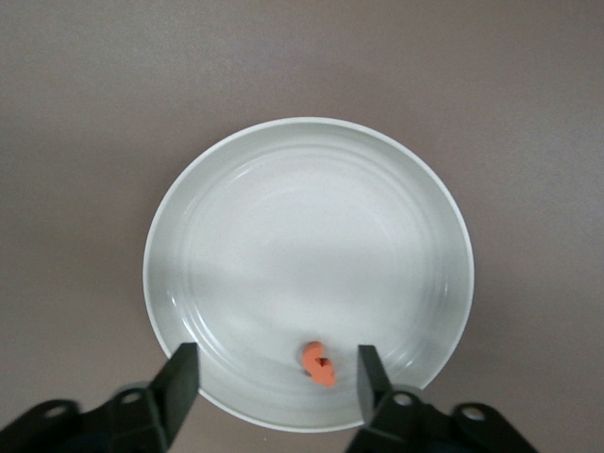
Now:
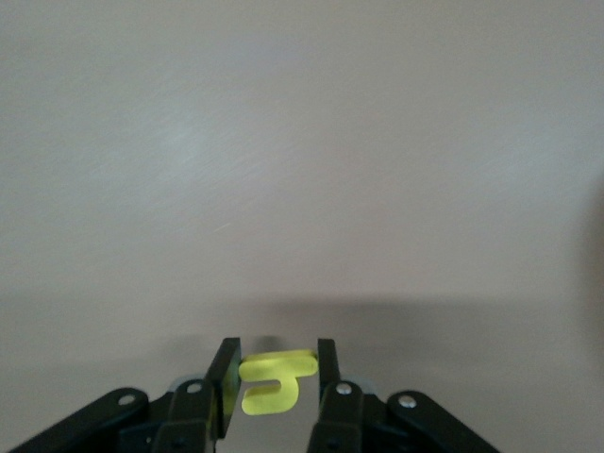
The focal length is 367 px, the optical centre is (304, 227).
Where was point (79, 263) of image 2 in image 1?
out of view
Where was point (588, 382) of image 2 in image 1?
[133, 306]
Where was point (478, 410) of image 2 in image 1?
[45, 299]
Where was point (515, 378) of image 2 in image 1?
[77, 286]
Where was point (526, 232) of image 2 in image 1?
[107, 178]
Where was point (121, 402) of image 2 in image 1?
on the gripper
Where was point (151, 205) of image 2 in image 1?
out of view
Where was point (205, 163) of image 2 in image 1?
out of view
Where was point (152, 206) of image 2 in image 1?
out of view
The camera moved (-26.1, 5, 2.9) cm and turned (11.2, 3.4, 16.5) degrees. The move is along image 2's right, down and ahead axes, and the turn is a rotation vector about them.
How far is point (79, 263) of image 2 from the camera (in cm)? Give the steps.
In image 1: out of view, so can't triangulate
Depth ≈ 18.6 cm
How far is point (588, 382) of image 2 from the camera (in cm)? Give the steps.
In image 1: (133, 306)
Lens distortion: small
Without the rotation = (133, 306) rotated by (-11.2, -3.4, -16.5) degrees = (135, 444)
Disparity in x = 135 - 588 = -453 px
Pixels from centre = 135 - 304 = -169 px
Depth = (focal length · move right - pixels from centre · move ahead) / disparity = (367 · (-26.1) - (-169) · 2.9) / (-453) = (-9578.7 - (-490.1)) / (-453) = -9088.6 / (-453) = 20.1 cm
